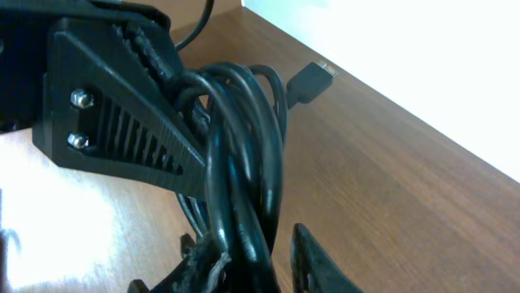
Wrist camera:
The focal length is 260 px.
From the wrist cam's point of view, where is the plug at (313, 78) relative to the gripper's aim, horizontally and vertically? right 3 centimeters and up 5 centimeters
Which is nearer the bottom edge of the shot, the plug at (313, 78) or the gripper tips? the gripper tips
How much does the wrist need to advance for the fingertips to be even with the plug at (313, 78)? 7 centimeters
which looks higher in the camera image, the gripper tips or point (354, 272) the gripper tips
